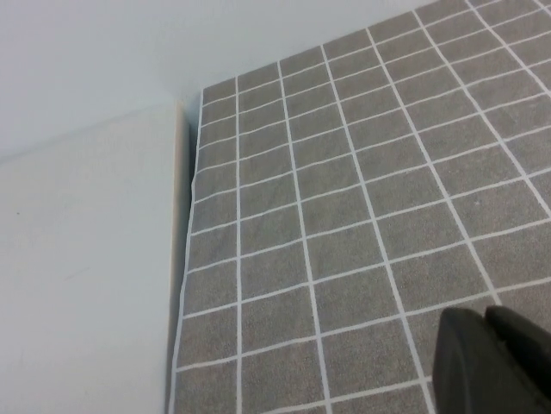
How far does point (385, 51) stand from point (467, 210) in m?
0.244

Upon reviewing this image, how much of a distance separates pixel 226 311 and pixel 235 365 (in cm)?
4.2

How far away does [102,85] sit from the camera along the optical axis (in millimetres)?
587

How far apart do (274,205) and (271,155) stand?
68 mm

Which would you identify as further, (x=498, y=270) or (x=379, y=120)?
(x=379, y=120)

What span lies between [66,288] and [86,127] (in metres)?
0.267

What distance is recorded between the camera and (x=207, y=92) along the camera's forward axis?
0.585 meters

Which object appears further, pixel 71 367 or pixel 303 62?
pixel 303 62

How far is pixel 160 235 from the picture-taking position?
0.427 meters

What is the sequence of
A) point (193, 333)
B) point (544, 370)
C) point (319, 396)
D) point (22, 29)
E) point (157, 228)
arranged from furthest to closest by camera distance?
point (22, 29)
point (157, 228)
point (193, 333)
point (319, 396)
point (544, 370)

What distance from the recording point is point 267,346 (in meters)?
0.314

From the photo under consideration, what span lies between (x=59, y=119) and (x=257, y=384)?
0.445 m

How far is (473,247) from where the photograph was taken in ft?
1.042

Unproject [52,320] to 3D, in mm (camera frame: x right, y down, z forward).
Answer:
(-165, 76, 395)

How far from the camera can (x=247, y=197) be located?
16.73 inches

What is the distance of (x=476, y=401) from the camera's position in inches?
2.97

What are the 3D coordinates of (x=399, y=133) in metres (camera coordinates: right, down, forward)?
(0.102, -0.069, 0.421)

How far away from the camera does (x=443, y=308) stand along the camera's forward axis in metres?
0.295

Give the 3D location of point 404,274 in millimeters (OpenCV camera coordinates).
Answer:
(80, 34, 320)

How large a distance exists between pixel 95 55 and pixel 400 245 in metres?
0.403

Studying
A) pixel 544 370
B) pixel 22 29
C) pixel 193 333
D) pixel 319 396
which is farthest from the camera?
pixel 22 29

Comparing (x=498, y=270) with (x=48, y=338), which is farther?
(x=48, y=338)

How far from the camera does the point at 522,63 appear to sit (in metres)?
0.434
